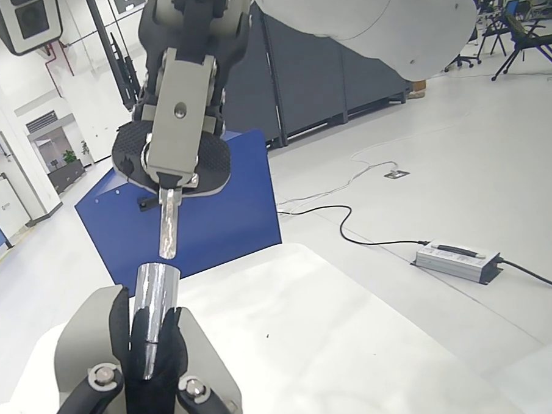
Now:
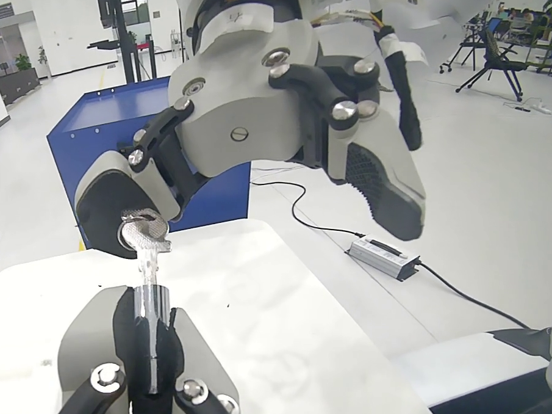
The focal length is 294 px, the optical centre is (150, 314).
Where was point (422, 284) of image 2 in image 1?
[512, 284]
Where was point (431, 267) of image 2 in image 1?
[516, 262]
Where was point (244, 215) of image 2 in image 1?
[278, 241]
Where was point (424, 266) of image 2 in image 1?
[509, 263]
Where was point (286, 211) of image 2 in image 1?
[334, 233]
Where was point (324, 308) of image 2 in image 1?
[383, 322]
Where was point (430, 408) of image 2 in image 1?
out of view
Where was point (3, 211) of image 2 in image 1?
[60, 282]
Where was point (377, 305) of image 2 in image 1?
[463, 316]
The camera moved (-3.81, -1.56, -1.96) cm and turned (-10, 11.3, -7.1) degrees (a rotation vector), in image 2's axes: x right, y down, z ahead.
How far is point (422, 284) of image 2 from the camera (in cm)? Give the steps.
Match in image 1: (512, 284)
Lens distortion: too large to triangulate
Estimated depth ≈ 120.1 cm
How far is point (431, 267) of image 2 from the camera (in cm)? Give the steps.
Match in image 1: (516, 262)
Lens distortion: too large to triangulate
Estimated depth ≈ 127.6 cm
